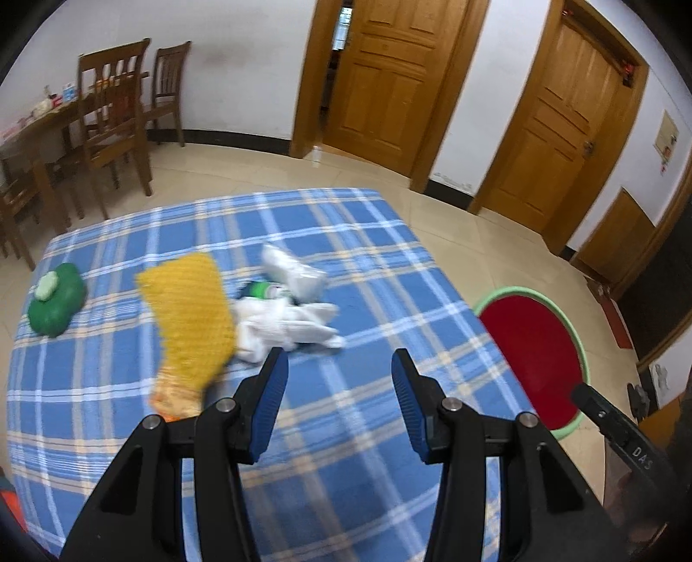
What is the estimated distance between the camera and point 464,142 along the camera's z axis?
138.5cm

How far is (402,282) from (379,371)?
0.366 feet

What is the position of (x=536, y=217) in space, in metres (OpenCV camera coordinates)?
(1.661, -0.586, 1.790)

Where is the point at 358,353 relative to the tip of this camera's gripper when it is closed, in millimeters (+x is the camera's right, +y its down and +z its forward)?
(13, 23, 91)

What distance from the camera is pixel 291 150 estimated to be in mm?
1708

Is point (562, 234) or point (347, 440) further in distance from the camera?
point (562, 234)

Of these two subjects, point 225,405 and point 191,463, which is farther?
point 191,463

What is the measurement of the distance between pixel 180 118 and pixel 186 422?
2344mm

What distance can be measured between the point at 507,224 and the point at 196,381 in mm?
2232

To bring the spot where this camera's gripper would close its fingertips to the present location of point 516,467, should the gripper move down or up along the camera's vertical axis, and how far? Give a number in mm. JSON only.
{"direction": "down", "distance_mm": 17}

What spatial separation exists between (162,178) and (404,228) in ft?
5.650

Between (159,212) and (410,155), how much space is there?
184.3 centimetres

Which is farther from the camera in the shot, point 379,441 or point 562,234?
point 562,234

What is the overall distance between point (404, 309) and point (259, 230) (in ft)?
0.621

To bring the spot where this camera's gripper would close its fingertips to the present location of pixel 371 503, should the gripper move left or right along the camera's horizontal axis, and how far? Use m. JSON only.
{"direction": "right", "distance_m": 0.020}

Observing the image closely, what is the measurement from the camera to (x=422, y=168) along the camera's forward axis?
162.1 centimetres

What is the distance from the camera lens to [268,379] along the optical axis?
0.092 metres

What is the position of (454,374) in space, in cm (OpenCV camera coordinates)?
(10.3, 8.2, 22.1)

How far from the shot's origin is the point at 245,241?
287mm

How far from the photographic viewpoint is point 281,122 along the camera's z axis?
1.563 m

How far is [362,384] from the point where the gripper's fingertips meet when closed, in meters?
0.087

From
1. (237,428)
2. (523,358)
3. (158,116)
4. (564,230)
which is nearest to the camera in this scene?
(237,428)

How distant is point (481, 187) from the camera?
5.176 feet

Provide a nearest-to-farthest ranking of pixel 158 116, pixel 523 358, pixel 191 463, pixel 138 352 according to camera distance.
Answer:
pixel 191 463, pixel 138 352, pixel 523 358, pixel 158 116

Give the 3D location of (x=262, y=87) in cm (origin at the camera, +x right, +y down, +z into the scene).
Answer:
(-54.5, -135.1, 137.3)

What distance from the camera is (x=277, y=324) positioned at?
7.10 inches

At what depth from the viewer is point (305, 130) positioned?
5.254ft
